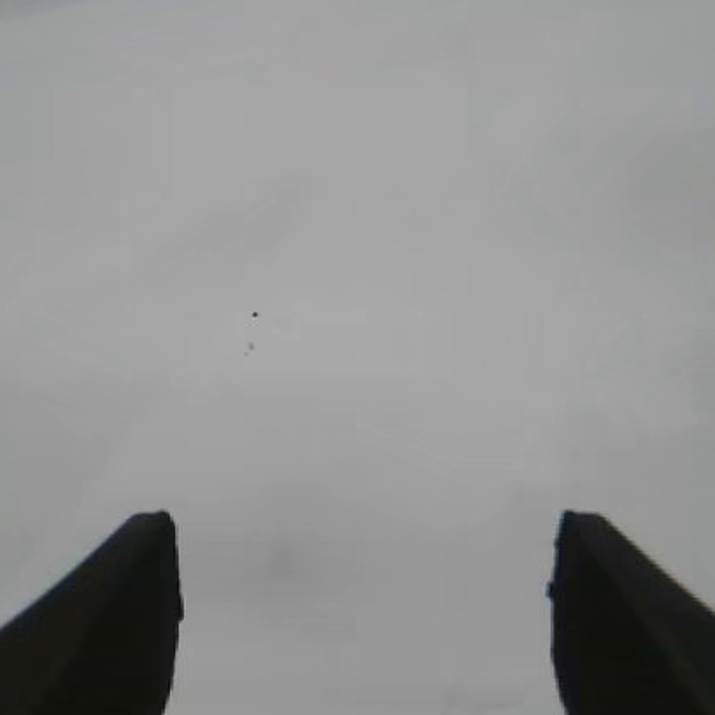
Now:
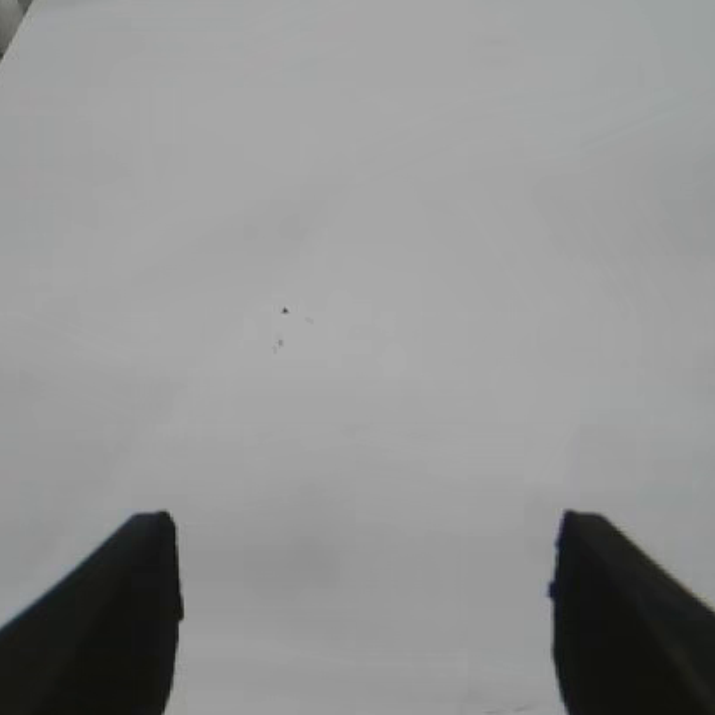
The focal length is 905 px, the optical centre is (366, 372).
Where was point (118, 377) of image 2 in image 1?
[94, 388]
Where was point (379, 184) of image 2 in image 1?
[349, 184]
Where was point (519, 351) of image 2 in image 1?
[495, 347]
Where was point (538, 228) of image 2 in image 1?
[509, 223]
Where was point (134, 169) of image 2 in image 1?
[100, 175]
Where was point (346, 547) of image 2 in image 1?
[332, 549]
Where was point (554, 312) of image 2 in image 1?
[528, 307]
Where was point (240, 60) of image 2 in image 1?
[204, 62]
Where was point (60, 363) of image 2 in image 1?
[35, 375]
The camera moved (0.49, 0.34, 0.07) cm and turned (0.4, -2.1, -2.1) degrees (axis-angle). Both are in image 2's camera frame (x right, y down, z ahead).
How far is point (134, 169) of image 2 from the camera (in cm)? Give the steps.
Match in image 1: (100, 175)
Lens distortion: small
Corrected for the turn = (100, 175) rotated by (-0.4, 2.1, 2.1) degrees = (143, 175)
Shift in x = 143 - 134 = 9 px, too small to triangulate
Estimated depth ≈ 48.7 cm
